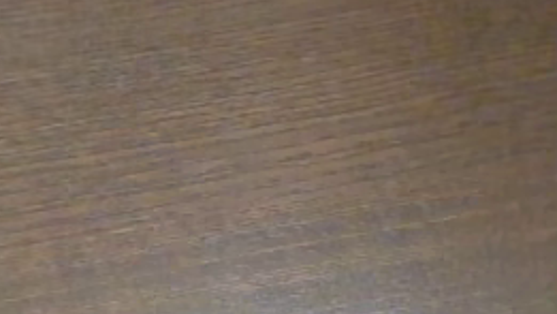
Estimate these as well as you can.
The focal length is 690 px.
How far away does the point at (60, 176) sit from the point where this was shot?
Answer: ~0.279 m
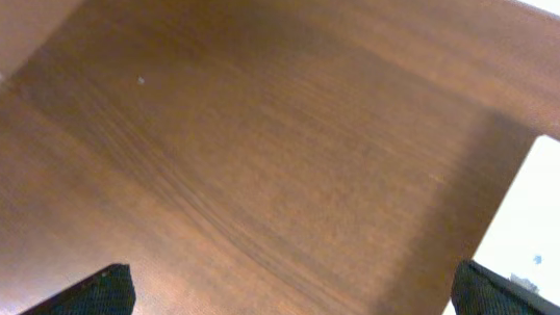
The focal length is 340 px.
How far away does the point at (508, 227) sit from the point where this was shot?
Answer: ~0.254 m
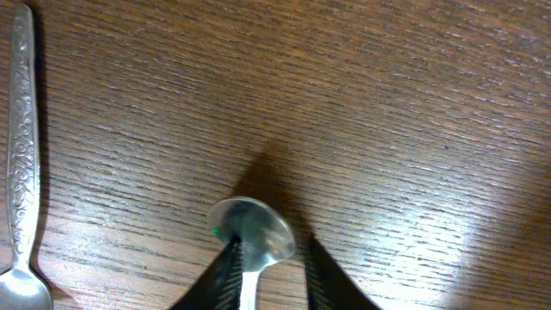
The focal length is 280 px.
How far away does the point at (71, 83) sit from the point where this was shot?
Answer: ~0.077 m
